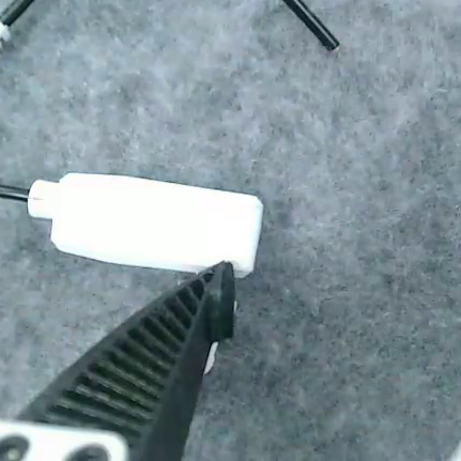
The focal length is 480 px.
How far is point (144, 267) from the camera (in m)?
0.141
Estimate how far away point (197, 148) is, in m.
0.147
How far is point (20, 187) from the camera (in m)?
0.138
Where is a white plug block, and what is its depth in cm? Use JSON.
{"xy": [154, 221], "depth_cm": 13.1}
